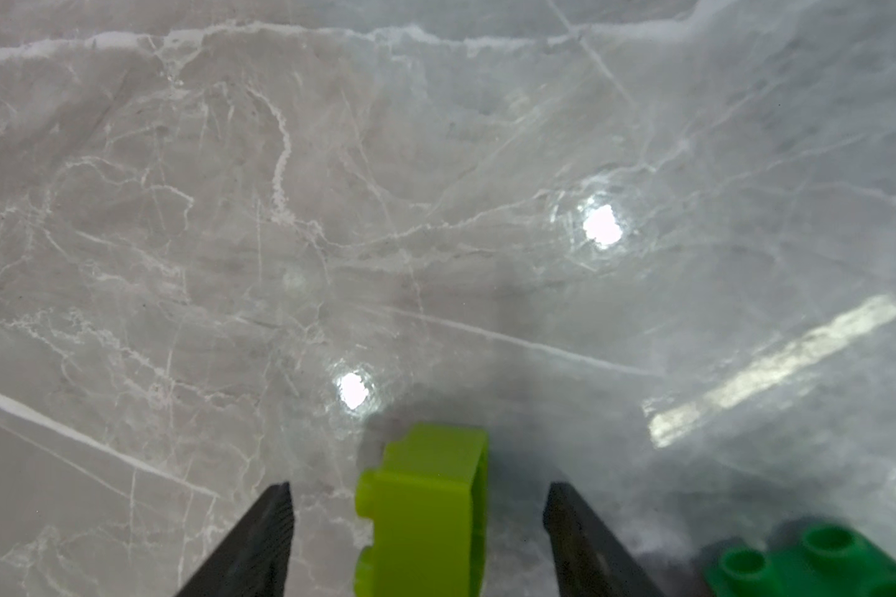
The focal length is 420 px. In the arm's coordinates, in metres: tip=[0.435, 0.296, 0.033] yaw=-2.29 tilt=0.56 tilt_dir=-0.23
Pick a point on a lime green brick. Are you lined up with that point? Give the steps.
Lime green brick: pixel (418, 573)
Where the gripper would land: (423, 506)
Offset right in the image ≈ 0.002 m
Offset up in the image ≈ -0.006 m
Image right, in the arm's axes = (cos(yaw), sin(yaw)) = (cos(-2.29), sin(-2.29)) = (-0.659, -0.752)
Image up, in the arm's axes = (-sin(yaw), cos(yaw)) = (0.752, -0.659)
Move = offset right × image right + offset up × image up = 0.002 × (-0.659, -0.752) + (-0.006) × (0.752, -0.659) = (-0.006, 0.002) m
Target = tip + move = (0.435, 0.296) + (-0.006, 0.002) = (0.429, 0.298) m
Distance to move = √((-0.006)² + 0.002²) = 0.006 m
Lined up (within 0.02 m)? 0.006 < 0.02, so yes
